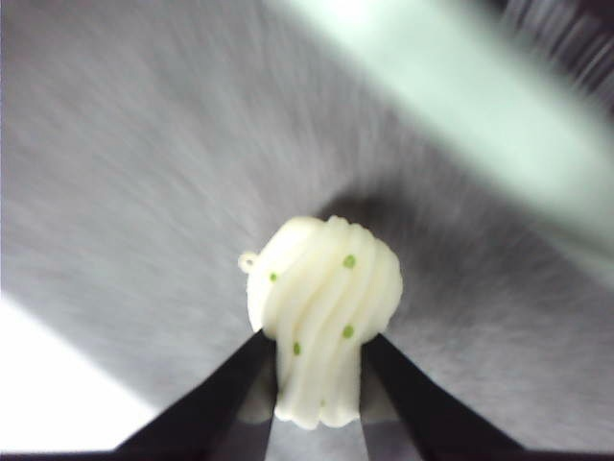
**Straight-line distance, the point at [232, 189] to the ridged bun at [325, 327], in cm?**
6.7 centimetres

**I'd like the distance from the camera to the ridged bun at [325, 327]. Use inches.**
4.0 inches

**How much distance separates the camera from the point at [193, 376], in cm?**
16.4 centimetres

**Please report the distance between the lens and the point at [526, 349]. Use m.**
0.147 metres

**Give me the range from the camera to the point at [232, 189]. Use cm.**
14.9 centimetres

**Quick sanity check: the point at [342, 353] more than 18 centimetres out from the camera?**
no

